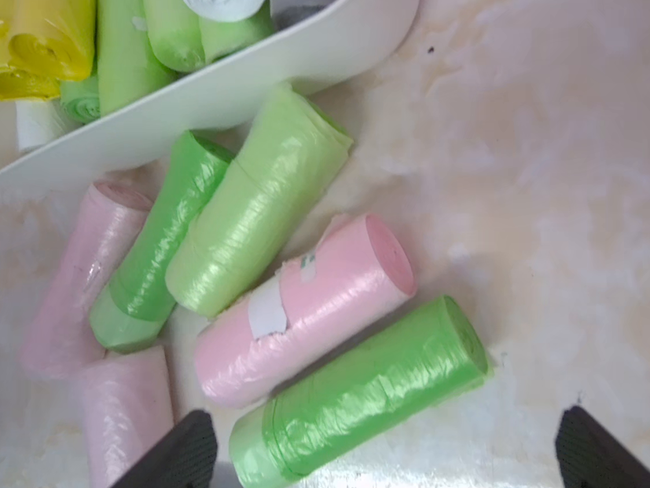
does the bright green roll fall within 14 cm of gripper tips
Yes or no? -> Yes.
